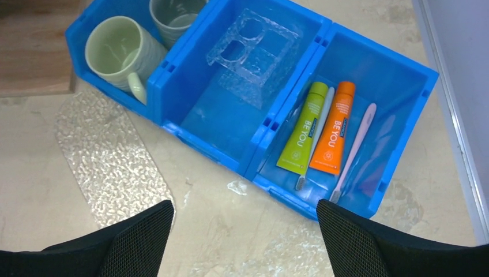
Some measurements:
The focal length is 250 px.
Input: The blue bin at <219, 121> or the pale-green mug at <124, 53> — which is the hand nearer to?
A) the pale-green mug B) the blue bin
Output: B)
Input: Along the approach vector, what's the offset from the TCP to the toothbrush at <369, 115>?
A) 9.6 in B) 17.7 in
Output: A)
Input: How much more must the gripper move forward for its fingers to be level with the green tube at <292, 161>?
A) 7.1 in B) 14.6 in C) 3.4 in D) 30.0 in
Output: A)
